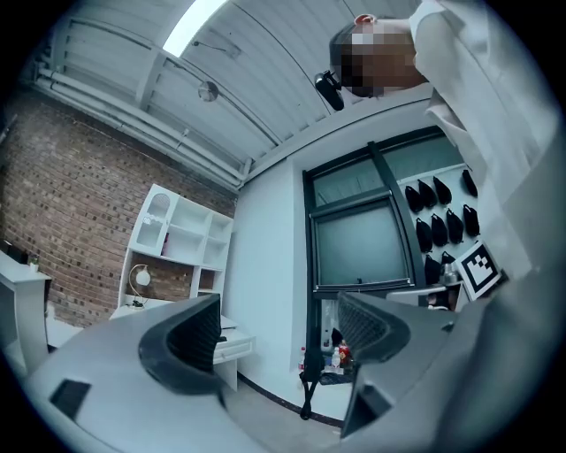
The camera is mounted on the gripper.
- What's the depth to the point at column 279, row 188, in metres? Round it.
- about 1.6 m
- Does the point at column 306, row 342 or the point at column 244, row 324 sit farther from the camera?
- the point at column 244, row 324
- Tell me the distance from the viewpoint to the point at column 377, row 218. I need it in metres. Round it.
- about 1.1 m
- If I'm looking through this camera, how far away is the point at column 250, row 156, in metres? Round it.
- about 1.9 m
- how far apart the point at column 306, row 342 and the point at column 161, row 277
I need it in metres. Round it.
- about 1.7 m
